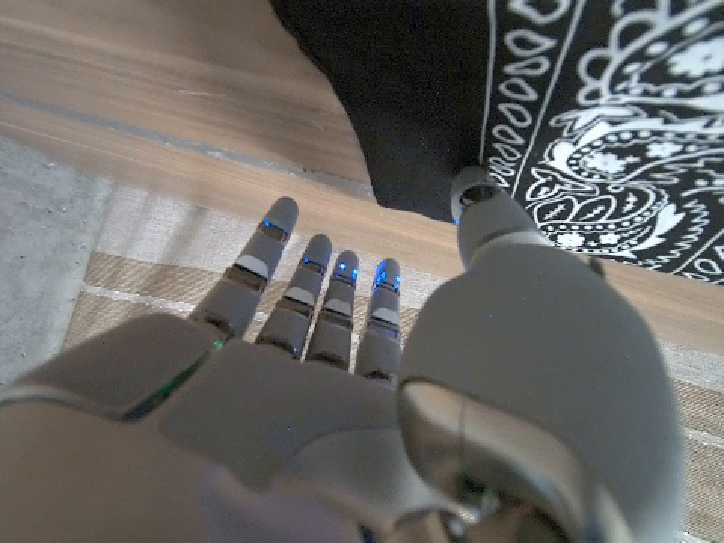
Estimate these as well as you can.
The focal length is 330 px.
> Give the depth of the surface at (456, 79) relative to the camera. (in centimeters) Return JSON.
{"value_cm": 8.7}
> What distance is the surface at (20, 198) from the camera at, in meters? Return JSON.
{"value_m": 0.450}
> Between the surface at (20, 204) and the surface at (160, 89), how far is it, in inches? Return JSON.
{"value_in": 17.9}
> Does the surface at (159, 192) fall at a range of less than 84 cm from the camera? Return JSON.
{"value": true}
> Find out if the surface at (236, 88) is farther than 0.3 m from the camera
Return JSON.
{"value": false}
